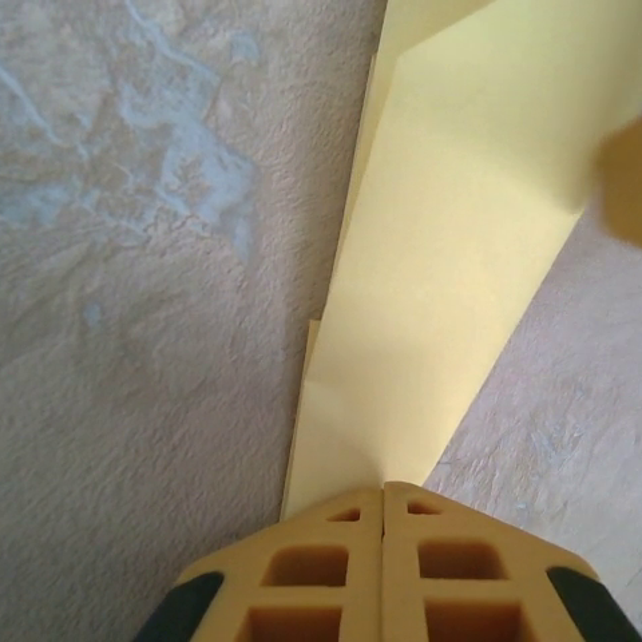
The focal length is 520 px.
how should u move the fingers to reach the pale yellow paper @ x=490, y=117 (side, height, depth)
Answer in cm.
Answer: 1.9 centimeters to the right, 6.4 centimeters up, 2.7 centimeters forward
